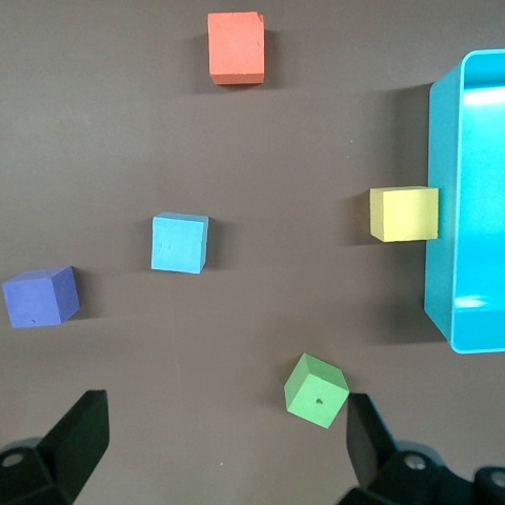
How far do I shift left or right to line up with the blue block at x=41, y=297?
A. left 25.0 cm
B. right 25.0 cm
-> A
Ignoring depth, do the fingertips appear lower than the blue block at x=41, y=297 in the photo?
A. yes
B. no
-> A
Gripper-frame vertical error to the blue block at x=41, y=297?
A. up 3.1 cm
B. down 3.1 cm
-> B
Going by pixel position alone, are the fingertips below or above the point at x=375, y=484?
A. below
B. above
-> B
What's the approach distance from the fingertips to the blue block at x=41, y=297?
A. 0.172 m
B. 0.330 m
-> B
